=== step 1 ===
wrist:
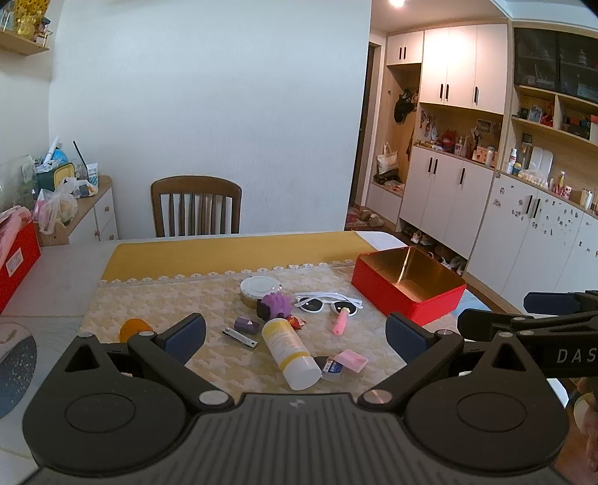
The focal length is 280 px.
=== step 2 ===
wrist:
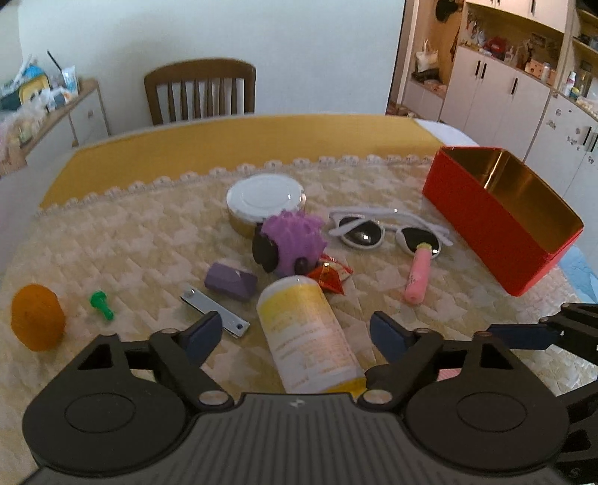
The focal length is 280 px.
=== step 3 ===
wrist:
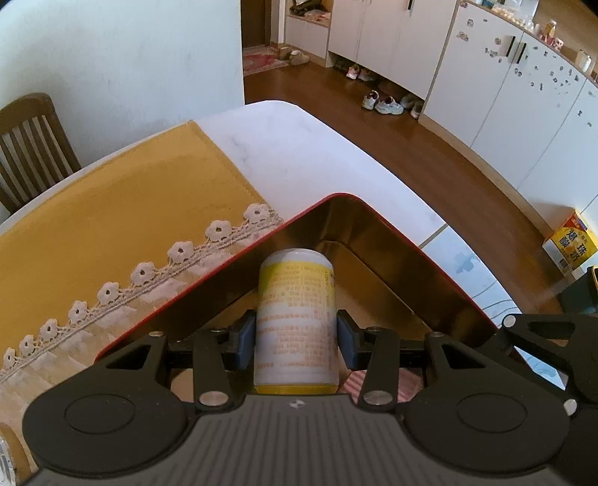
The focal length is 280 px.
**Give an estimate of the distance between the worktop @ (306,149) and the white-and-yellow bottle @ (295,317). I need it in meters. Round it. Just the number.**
0.21

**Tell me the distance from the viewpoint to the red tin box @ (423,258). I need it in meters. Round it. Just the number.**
0.15

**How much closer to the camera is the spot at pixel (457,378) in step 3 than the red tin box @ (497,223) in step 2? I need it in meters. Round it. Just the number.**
0.16

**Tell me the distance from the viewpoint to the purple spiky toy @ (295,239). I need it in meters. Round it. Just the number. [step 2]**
0.20

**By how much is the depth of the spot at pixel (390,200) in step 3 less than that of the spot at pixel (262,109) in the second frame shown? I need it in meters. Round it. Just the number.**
0.82

